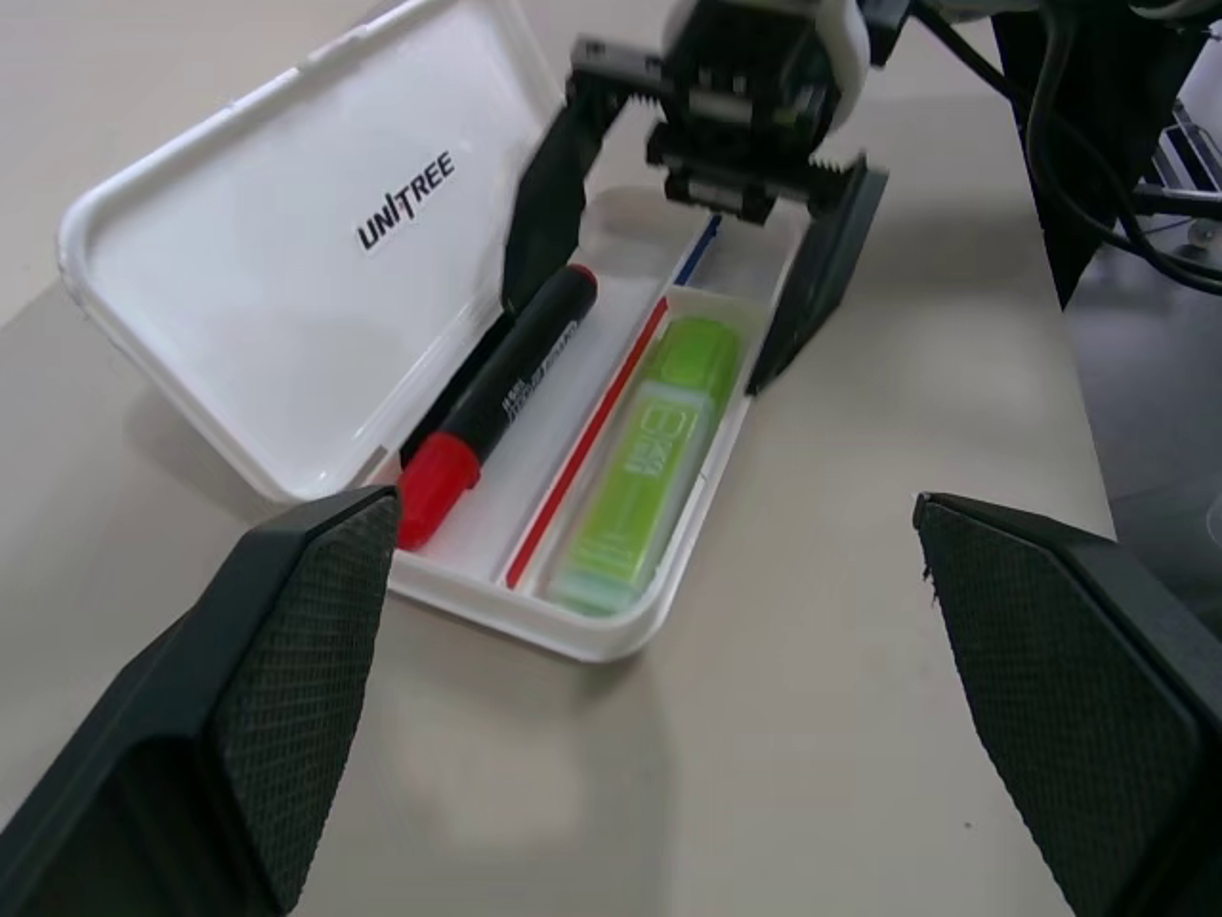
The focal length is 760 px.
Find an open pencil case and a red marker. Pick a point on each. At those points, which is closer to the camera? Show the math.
Open pencil case: pixel (289, 285), depth ≈ 19.6 cm
Red marker: pixel (499, 404), depth ≈ 22.7 cm
Comparison: 19.6 < 22.7
Closer to the camera: open pencil case
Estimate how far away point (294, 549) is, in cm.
7.4
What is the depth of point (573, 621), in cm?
18.4
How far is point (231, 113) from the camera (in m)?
0.18
